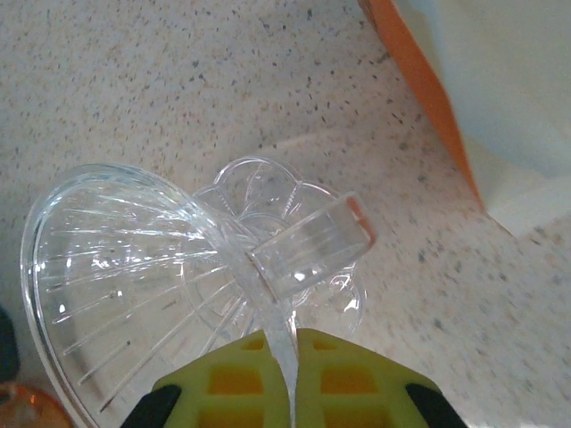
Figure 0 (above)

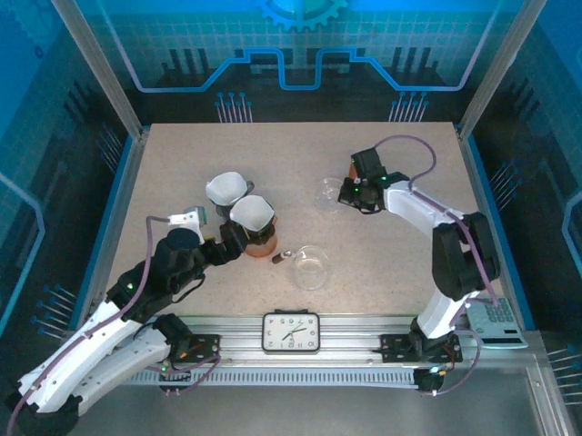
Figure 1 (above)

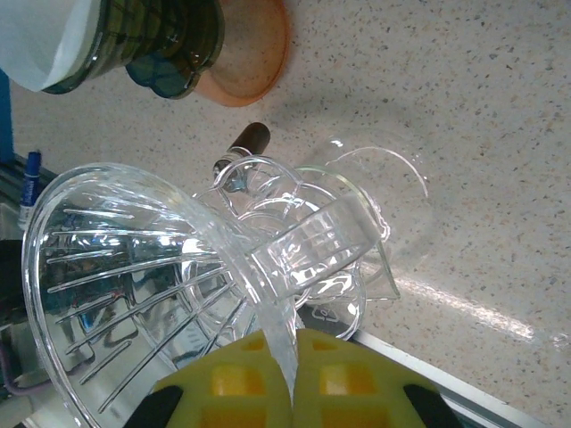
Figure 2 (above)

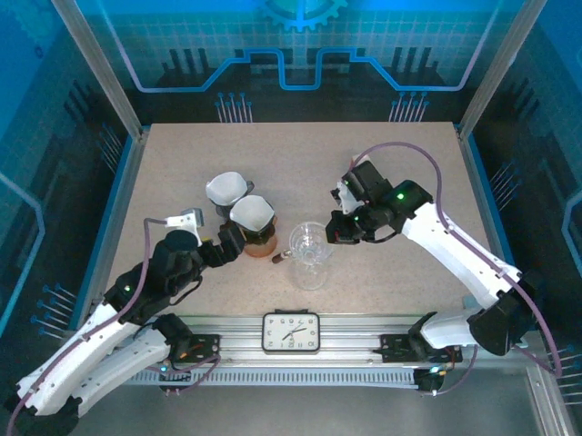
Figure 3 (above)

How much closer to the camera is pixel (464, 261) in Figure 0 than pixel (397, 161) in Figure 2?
4 inches
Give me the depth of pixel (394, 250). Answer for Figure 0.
7 inches
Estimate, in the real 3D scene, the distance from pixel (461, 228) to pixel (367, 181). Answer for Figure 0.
2 inches
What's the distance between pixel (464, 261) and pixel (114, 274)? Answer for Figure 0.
7 inches
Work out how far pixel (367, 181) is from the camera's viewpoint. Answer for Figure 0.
7 inches
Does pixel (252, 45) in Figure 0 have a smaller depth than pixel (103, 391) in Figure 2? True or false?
False
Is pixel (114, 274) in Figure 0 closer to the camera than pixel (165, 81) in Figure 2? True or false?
True
